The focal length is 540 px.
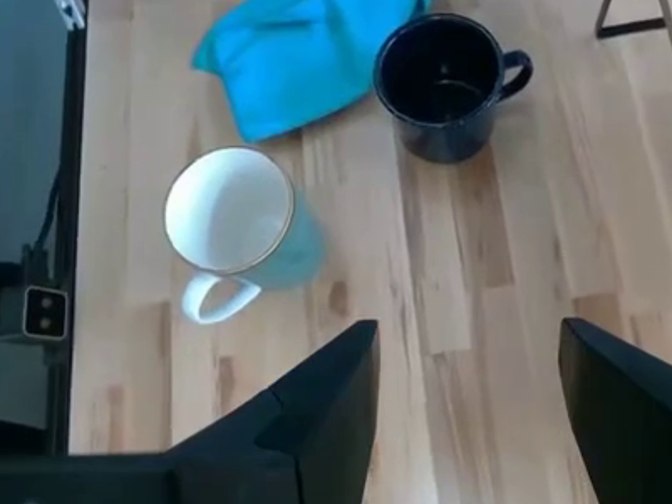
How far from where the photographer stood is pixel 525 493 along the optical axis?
41.0cm

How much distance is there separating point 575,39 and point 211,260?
393 millimetres

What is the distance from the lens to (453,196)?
0.48 metres

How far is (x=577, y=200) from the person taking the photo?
0.46m

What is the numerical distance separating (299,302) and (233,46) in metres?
0.27

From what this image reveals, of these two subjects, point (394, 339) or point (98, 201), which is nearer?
point (394, 339)

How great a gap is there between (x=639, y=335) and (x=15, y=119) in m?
1.79

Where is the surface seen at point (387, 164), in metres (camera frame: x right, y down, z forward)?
(0.051, -0.082, 0.510)

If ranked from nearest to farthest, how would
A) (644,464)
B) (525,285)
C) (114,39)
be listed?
1. (644,464)
2. (525,285)
3. (114,39)

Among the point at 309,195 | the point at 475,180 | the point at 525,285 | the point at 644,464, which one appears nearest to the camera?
the point at 644,464

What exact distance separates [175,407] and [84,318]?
12.6cm

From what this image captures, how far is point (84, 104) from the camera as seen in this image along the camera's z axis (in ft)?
2.01

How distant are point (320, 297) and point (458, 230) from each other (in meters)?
0.14

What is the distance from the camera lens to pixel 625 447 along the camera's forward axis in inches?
2.85

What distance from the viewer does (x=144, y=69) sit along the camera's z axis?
0.61m

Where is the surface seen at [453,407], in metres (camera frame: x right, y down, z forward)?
(0.098, 0.129, 0.440)

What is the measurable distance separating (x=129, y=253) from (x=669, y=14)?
497mm

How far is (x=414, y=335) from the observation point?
46.3 cm

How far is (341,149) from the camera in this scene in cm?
52.6

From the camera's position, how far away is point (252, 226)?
1.541 feet

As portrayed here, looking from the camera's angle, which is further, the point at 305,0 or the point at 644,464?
the point at 305,0

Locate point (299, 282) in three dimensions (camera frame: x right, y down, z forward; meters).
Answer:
(-0.030, 0.026, 0.490)
